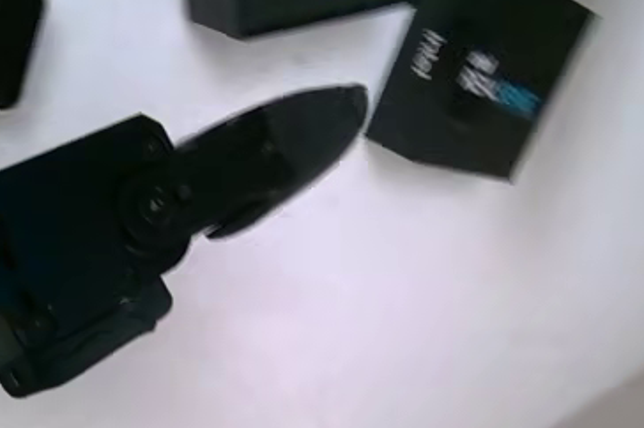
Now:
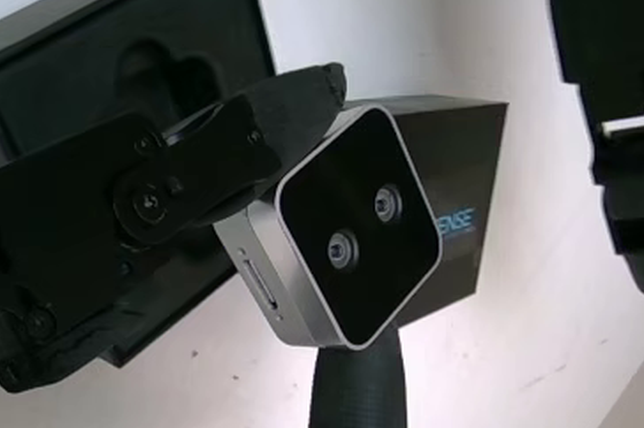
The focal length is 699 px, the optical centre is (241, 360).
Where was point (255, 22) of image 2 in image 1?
out of view
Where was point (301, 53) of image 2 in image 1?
out of view
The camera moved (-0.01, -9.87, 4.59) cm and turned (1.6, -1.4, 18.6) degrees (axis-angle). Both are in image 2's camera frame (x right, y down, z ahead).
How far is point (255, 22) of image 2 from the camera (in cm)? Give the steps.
In image 1: out of view, so can't triangulate
Depth ≈ 19.3 cm
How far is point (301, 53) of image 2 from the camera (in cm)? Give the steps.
In image 1: out of view, so can't triangulate
Depth ≈ 26.0 cm
